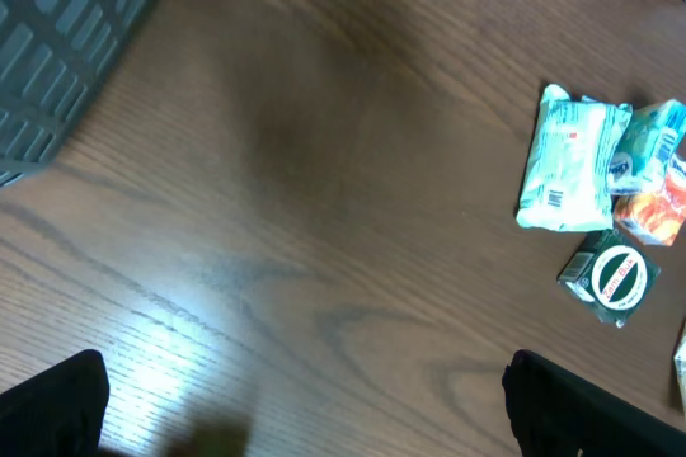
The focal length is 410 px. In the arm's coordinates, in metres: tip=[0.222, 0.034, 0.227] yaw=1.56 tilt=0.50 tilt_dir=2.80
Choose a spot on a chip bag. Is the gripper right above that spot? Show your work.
Chip bag: pixel (567, 205)
Where the gripper would land: (249, 274)
Offset right in the picture ≈ 0.262 m
Offset up in the picture ≈ 0.061 m
Picture right, in the arm's axes = (cos(yaw), sin(yaw)) = (cos(1.56), sin(1.56)) = (0.011, 1.000)
Picture up, in the arm's axes = (-sin(yaw), cos(yaw)) = (-1.000, 0.011)
Move = offset right × picture right + offset up × picture up = 0.262 × (0.011, 1.000) + 0.061 × (-1.000, 0.011) = (-0.058, 0.263) m
Goal = tip + move = (0.222, 0.034) + (-0.058, 0.263) = (0.164, 0.297) m
Length of the move = √((-0.058)² + 0.263²) = 0.269 m
Lined up (within 0.02 m)? 0.269 ≥ 0.02, so no
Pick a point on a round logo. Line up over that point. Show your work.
Round logo: pixel (620, 268)
Where the gripper would land: (249, 274)
Offset right in the picture ≈ 0.320 m
Offset up in the picture ≈ 0.006 m
Picture right, in the arm's axes = (cos(yaw), sin(yaw)) = (cos(1.56), sin(1.56)) = (0.011, 1.000)
Picture up, in the arm's axes = (-sin(yaw), cos(yaw)) = (-1.000, 0.011)
Move = offset right × picture right + offset up × picture up = 0.320 × (0.011, 1.000) + 0.006 × (-1.000, 0.011) = (-0.002, 0.320) m
Goal = tip + move = (0.222, 0.034) + (-0.002, 0.320) = (0.220, 0.354) m
Length of the move = √((-0.002)² + 0.320²) = 0.320 m
Lined up before moving (within 0.02 m)? 0.320 ≥ 0.02, so no
